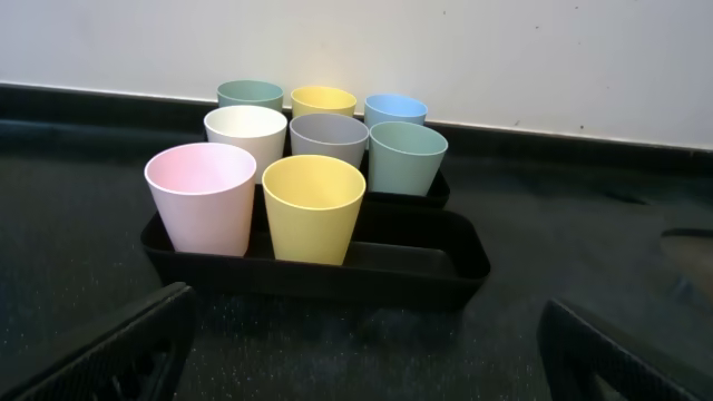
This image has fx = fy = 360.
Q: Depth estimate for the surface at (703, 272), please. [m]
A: 0.370
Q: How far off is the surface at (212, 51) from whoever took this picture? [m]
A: 0.431
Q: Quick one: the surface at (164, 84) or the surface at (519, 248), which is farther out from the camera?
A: surface at (164, 84)
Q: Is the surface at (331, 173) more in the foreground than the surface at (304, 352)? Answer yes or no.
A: no
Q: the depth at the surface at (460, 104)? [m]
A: 0.490
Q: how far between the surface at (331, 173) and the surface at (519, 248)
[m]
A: 0.213
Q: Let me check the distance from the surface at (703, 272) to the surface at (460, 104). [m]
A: 0.320
